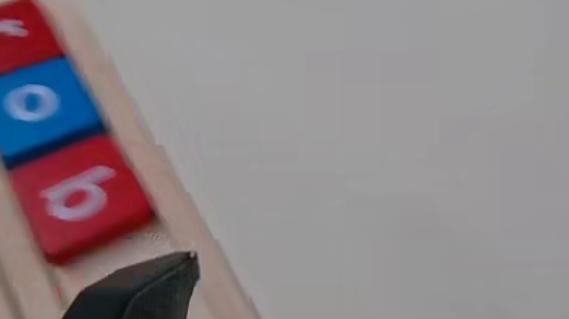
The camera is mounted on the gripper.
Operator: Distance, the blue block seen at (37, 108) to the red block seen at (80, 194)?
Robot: 1.4 inches.
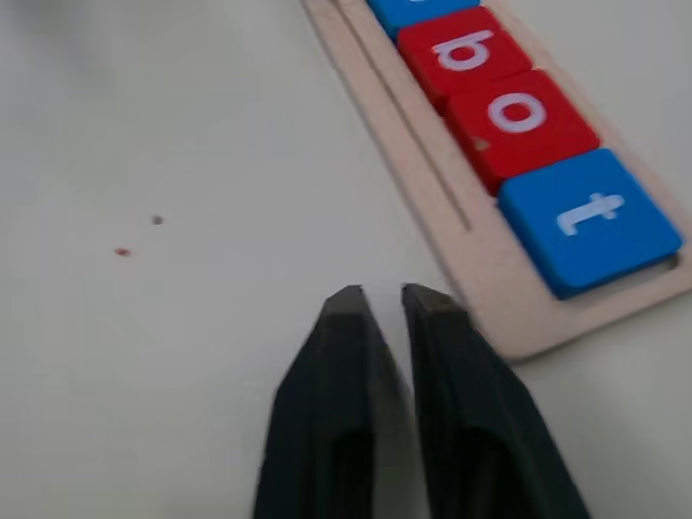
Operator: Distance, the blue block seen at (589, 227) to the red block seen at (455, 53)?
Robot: 2.6 inches.
